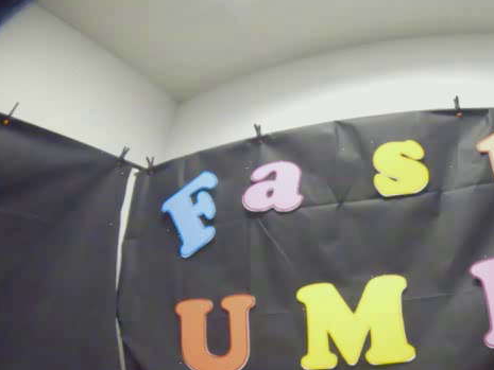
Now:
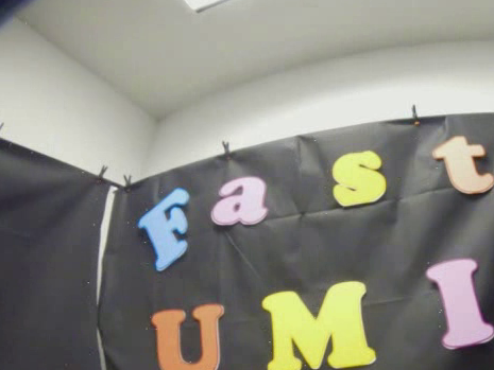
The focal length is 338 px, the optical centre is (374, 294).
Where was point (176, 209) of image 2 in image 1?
[204, 193]
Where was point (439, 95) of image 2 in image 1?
[482, 87]
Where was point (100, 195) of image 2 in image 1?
[120, 178]
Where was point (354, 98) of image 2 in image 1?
[388, 85]
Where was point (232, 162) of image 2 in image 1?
[264, 146]
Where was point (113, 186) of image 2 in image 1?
[134, 168]
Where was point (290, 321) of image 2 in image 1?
[326, 315]
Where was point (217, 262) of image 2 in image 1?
[248, 250]
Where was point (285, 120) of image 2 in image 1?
[320, 104]
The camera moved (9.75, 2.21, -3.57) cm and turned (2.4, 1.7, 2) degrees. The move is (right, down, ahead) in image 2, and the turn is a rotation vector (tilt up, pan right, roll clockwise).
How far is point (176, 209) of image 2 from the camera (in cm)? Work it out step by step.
Match in image 1: (204, 193)
Lens distortion: too large to triangulate
Estimated depth ≈ 119.0 cm
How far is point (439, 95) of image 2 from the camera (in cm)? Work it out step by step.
Match in image 1: (482, 87)
Lens distortion: too large to triangulate
Estimated depth ≈ 151.3 cm
